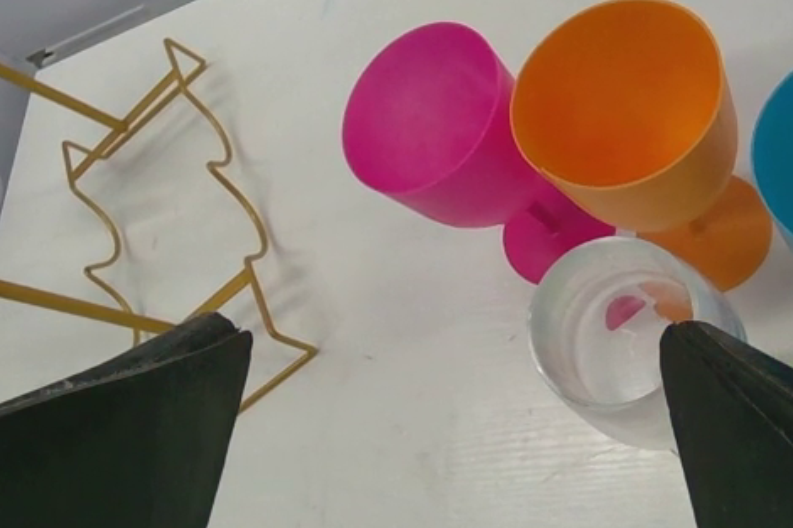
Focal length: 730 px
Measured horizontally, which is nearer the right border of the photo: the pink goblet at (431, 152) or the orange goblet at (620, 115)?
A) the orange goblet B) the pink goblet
A) the orange goblet
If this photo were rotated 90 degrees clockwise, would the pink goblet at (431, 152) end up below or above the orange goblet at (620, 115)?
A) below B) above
B) above
